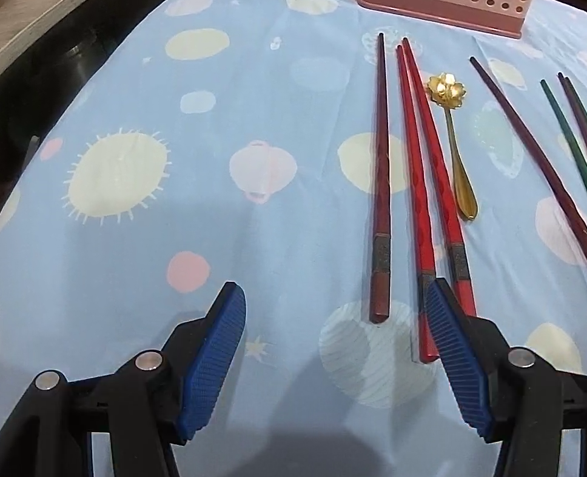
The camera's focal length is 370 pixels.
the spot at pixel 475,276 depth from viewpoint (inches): 6.2
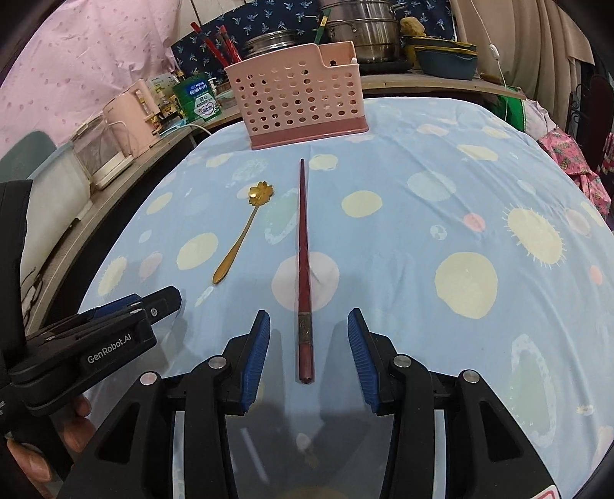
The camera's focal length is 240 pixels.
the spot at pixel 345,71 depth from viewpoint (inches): 9.6
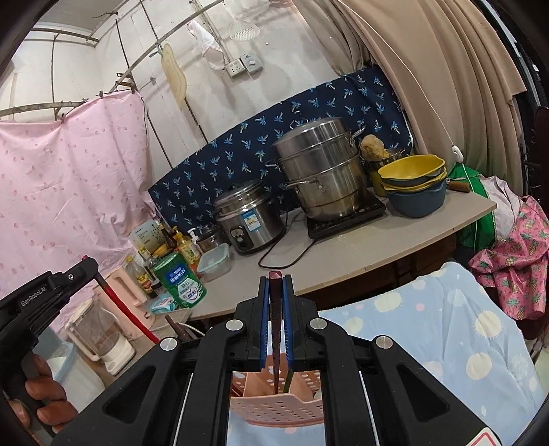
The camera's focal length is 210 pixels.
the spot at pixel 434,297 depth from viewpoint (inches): 13.0
